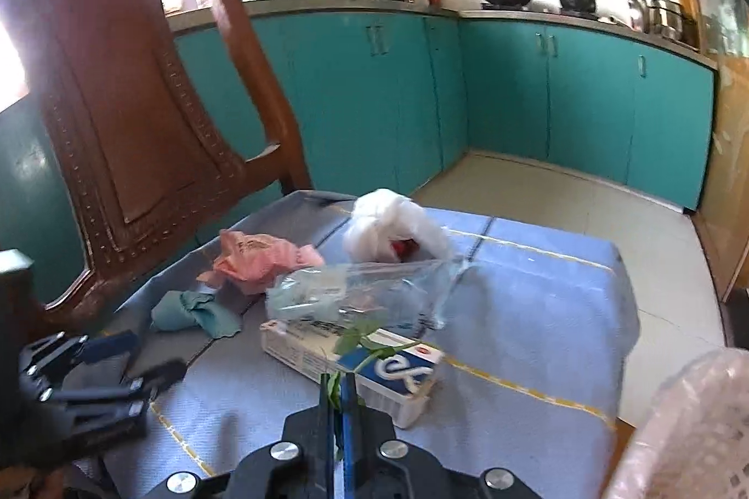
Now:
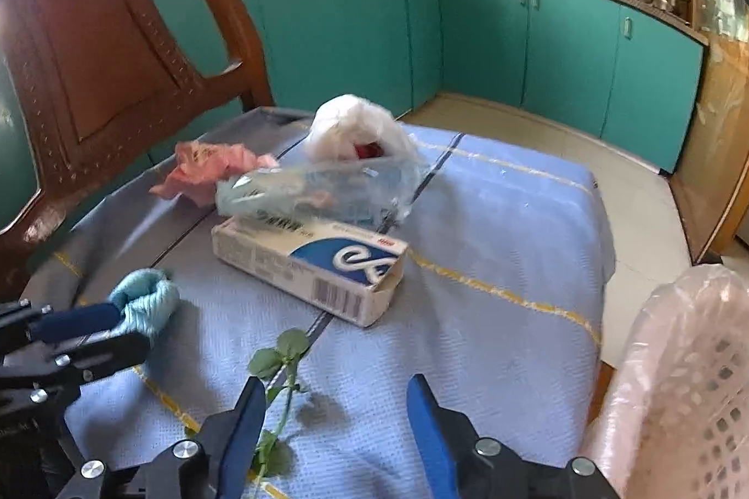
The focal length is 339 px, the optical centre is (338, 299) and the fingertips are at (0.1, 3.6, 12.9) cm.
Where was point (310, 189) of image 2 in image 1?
[352, 293]
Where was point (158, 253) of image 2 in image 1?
[205, 341]
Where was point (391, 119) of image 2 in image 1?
[426, 214]
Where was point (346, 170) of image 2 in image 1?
[386, 274]
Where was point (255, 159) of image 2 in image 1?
[297, 251]
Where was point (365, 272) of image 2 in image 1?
[404, 381]
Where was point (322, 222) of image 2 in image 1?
[364, 328]
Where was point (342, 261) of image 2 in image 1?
[384, 370]
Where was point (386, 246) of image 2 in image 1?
[423, 354]
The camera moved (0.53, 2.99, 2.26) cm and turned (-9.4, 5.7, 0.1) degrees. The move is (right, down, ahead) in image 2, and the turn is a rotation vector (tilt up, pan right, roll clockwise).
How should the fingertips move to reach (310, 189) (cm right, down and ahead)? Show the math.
In image 1: (352, 293)
Lens distortion: too large to triangulate
Estimated depth ≈ 21.5 cm
Right of the camera ≈ -1.9 cm
Down from the camera ≈ -7.3 cm
From the fingertips = (right, down, depth) - fingertips = (-1.9, -7.3, 21.5) - (0.1, 3.6, 12.9) = (-2.0, -10.9, 8.6) cm
Between the fingers? no
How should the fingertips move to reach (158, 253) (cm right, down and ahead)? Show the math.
In image 1: (205, 341)
Lens distortion: too large to triangulate
Estimated depth ≈ 26.3 cm
Right of the camera ≈ -15.7 cm
Down from the camera ≈ -4.0 cm
From the fingertips = (right, down, depth) - fingertips = (-15.7, -4.0, 26.3) - (0.1, 3.6, 12.9) = (-15.8, -7.6, 13.4) cm
Between the fingers? no
